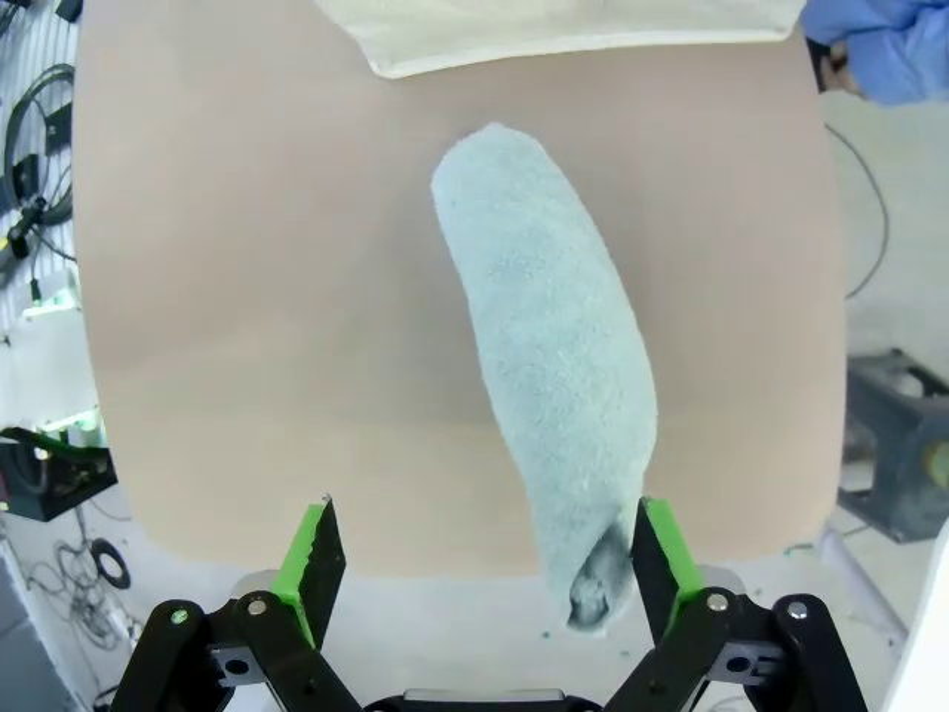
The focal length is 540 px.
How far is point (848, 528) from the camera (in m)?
1.196
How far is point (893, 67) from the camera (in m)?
0.342
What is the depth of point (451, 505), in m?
0.365
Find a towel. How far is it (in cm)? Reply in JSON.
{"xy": [561, 352], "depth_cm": 18.4}
